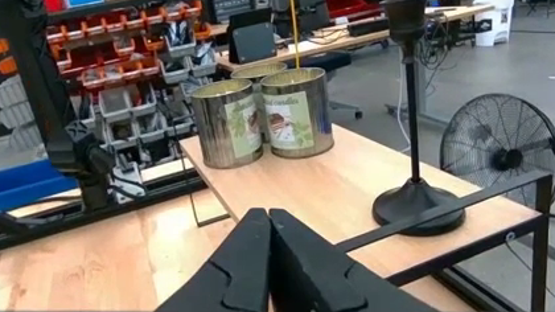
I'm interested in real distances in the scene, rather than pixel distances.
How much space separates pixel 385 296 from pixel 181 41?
2.44 m

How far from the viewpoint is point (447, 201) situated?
354 mm

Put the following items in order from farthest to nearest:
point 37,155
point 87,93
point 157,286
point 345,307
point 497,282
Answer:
point 37,155 → point 87,93 → point 497,282 → point 157,286 → point 345,307

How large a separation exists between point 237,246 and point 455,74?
15.193 feet

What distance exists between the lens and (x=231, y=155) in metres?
0.50

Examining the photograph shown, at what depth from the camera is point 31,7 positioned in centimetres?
58.1

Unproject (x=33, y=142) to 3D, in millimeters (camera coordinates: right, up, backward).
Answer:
(-1706, 96, -2779)

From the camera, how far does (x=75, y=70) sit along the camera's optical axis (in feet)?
7.46

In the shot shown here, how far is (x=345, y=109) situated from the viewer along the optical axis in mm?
3798

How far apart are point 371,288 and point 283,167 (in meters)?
0.42

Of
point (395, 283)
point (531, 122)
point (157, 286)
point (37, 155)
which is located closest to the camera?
point (395, 283)

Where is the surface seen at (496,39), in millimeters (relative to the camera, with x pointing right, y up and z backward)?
(2486, 1347, -5201)

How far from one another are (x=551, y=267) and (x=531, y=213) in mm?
1690

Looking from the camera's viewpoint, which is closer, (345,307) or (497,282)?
(345,307)

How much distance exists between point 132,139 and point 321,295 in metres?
2.44

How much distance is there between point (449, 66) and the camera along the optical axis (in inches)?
180.22

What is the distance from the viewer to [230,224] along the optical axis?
0.68 metres

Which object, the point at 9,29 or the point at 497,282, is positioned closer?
the point at 9,29

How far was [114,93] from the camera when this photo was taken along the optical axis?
234.5 cm

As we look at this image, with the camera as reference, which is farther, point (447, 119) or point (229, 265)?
point (447, 119)

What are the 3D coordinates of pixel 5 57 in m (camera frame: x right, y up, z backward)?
(-1.771, 0.643, -2.557)

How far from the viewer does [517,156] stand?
6.234 ft

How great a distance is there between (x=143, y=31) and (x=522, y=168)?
6.472 ft
